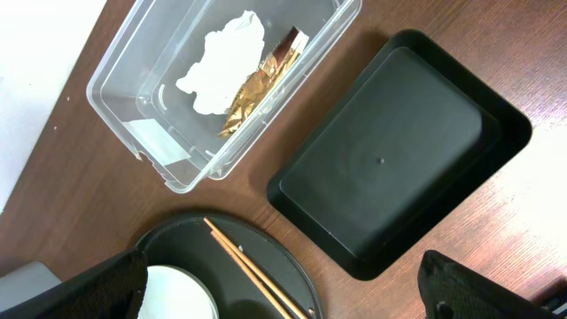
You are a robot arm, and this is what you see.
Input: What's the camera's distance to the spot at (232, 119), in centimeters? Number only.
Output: 38.8
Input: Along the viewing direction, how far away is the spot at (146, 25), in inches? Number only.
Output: 13.6
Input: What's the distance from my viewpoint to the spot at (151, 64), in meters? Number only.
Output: 0.411
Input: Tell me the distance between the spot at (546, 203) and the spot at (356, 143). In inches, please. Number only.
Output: 9.4
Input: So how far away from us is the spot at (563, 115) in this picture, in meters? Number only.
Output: 0.330
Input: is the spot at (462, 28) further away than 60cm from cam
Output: No.
